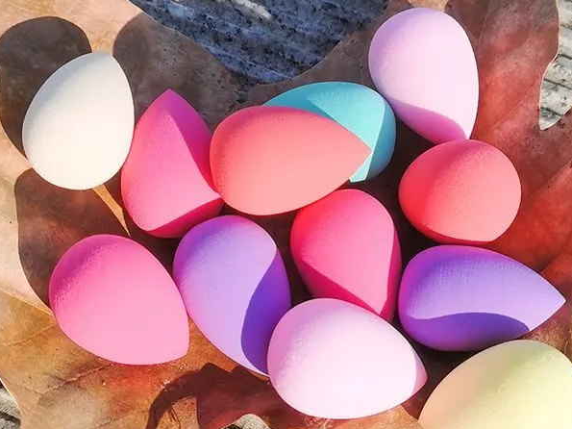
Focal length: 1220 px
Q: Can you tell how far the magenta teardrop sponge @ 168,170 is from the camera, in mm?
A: It's 274mm away.
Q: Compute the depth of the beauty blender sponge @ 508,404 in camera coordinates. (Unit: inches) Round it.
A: That's 10in.
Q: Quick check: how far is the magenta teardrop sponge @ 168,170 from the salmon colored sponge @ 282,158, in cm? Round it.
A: 3cm or so.
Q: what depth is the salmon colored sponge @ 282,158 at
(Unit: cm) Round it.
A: About 27cm from the camera.
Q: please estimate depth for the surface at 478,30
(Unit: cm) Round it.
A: 29cm from the camera.
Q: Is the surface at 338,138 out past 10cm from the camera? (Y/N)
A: Y
